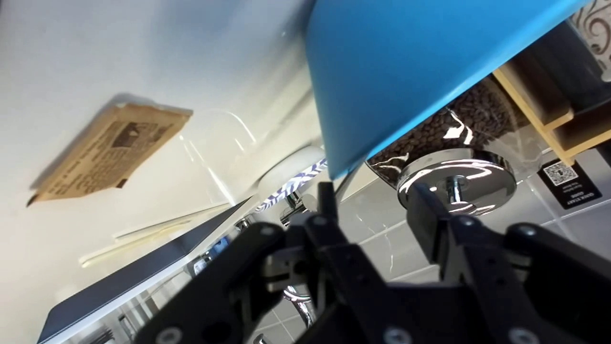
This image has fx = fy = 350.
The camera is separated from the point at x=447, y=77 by 0.093 m.
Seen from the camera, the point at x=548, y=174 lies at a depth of 0.527 m.
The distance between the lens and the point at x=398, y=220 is 0.708 m.
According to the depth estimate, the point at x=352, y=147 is 0.126 m from the camera.
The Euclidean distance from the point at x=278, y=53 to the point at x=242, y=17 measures 0.045 m.
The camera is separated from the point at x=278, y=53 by 0.168 m.
